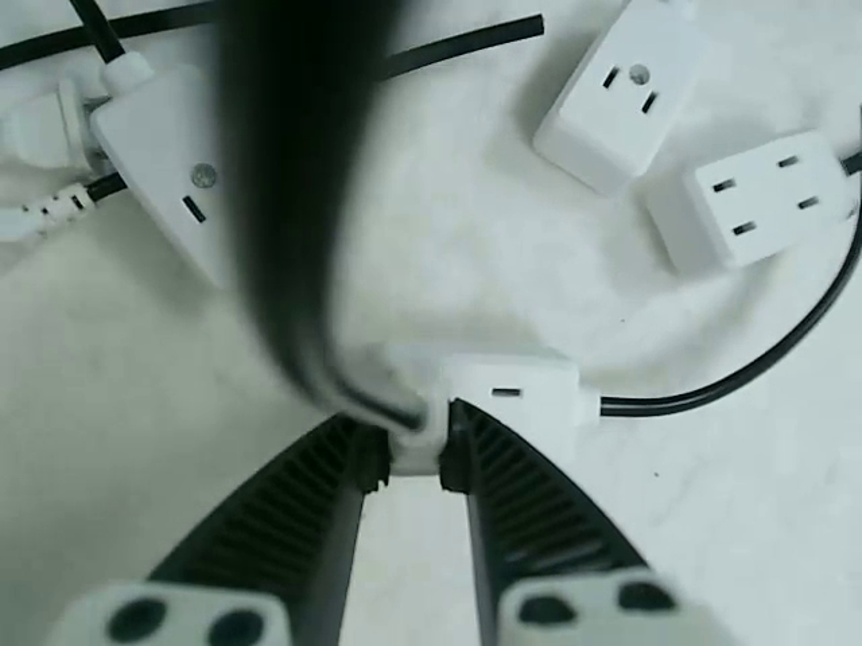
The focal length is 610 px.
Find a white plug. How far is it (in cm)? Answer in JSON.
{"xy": [609, 121], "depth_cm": 17.3}
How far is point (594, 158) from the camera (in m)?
0.177
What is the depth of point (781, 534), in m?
0.191
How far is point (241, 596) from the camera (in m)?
0.075
